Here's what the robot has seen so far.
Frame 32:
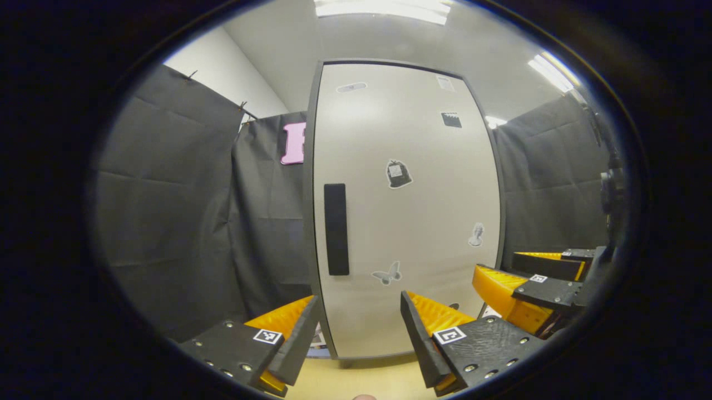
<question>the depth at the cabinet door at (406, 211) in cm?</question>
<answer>27.6</answer>
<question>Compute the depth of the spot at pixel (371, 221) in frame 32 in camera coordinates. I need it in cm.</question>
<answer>27.6</answer>
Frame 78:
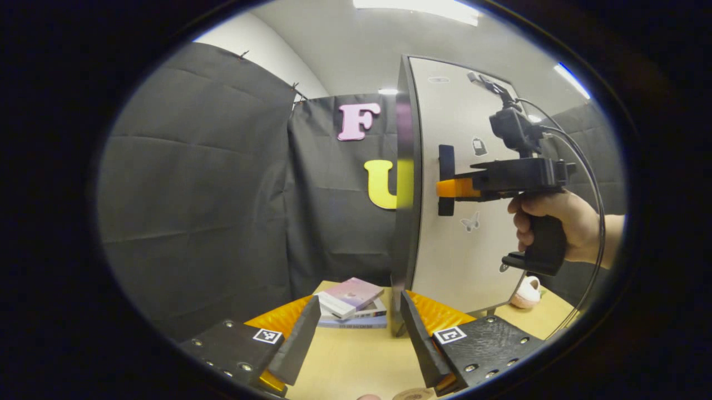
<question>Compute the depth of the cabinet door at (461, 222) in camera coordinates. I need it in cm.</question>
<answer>33.4</answer>
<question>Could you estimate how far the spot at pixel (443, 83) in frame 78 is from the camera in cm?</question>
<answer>31.3</answer>
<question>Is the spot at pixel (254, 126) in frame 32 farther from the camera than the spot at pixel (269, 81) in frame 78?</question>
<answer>yep</answer>
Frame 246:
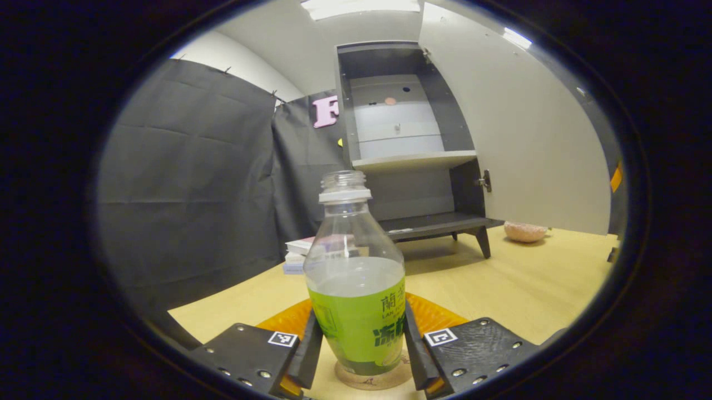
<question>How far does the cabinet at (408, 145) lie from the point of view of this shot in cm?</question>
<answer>70.8</answer>
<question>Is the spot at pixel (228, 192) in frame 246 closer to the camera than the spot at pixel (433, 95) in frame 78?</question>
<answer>nope</answer>
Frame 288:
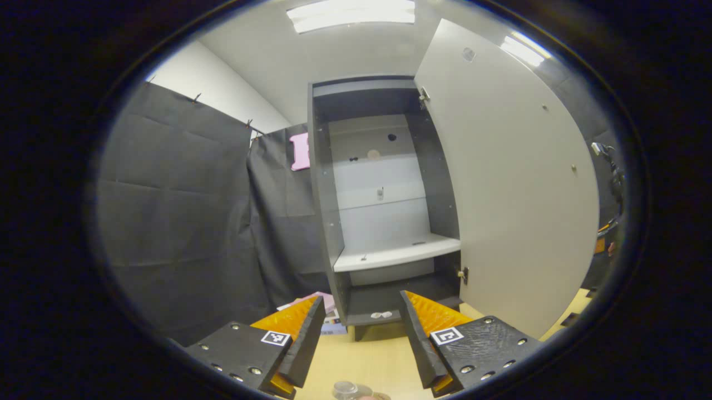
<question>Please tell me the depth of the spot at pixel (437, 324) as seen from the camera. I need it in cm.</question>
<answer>8.0</answer>
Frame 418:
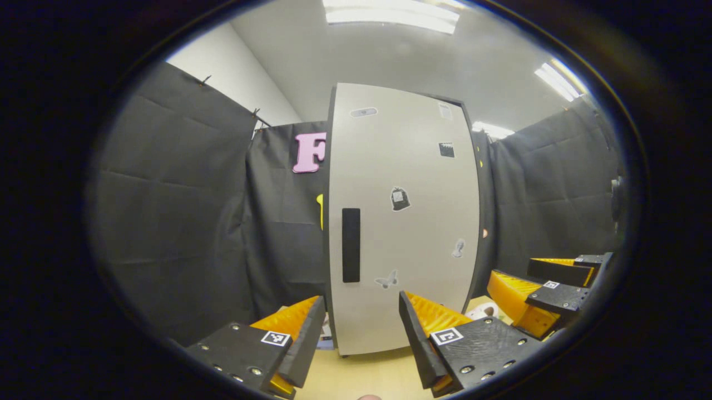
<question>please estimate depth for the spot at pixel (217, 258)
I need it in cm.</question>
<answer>63.0</answer>
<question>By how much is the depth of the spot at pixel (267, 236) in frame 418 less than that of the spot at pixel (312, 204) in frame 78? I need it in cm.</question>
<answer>27.9</answer>
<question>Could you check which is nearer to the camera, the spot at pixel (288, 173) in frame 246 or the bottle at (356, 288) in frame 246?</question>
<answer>bottle at (356, 288) in frame 246</answer>
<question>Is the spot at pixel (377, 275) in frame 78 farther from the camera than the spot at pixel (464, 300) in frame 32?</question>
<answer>yep</answer>
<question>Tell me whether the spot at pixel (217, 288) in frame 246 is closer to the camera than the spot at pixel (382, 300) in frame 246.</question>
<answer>nope</answer>
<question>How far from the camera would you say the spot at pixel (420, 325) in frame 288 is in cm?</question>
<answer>8.3</answer>
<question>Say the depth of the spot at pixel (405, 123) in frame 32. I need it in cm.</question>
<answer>28.1</answer>
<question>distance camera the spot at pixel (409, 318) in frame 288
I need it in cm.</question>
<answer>10.0</answer>
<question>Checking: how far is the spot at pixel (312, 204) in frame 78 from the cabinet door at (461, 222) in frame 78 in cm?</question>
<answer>81.9</answer>
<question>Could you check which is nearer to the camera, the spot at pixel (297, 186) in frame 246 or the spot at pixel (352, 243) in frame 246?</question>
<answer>spot at pixel (352, 243) in frame 246</answer>
